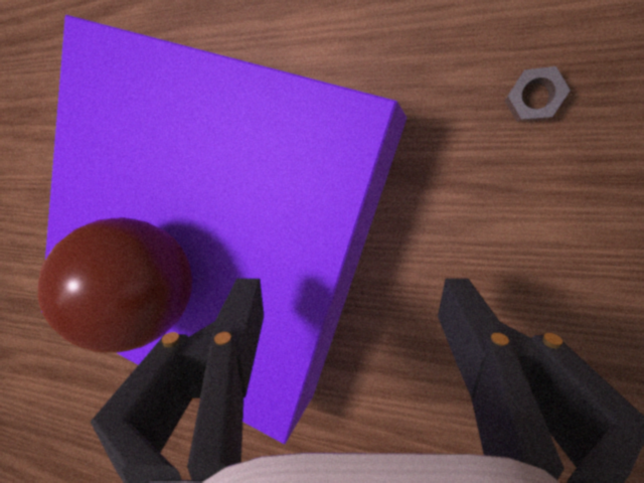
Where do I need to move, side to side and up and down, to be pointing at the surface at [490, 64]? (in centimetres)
right by 6.3 centimeters, up by 7.7 centimeters
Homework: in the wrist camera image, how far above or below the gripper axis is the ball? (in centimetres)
up by 1.0 centimeters
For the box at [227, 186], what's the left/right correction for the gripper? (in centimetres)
left by 5.4 centimeters
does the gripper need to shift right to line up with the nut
yes
